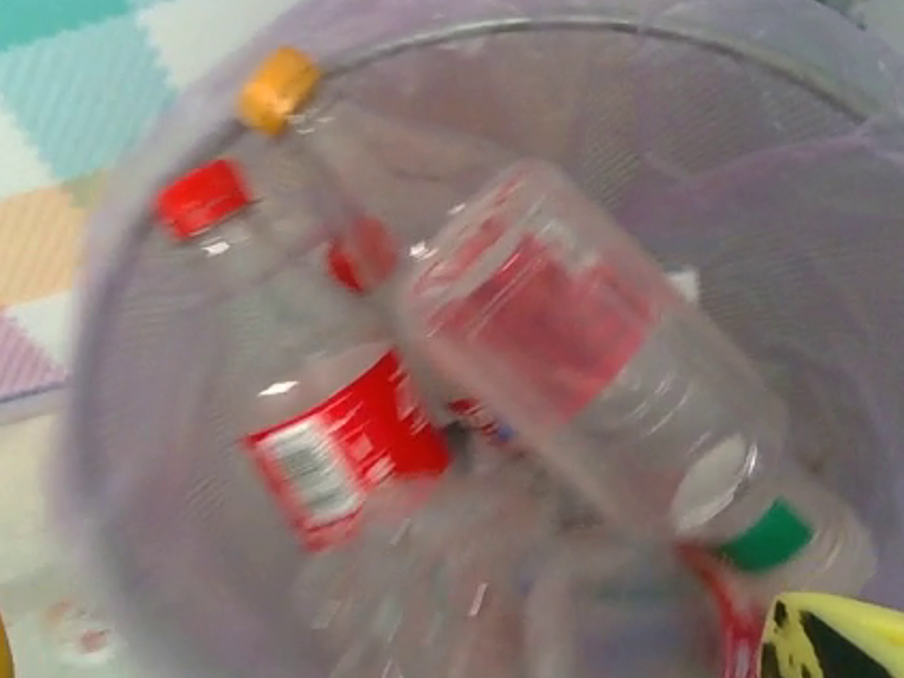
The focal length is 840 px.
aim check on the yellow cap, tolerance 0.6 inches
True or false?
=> False.
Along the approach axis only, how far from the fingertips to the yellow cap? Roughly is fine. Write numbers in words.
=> Nine inches.
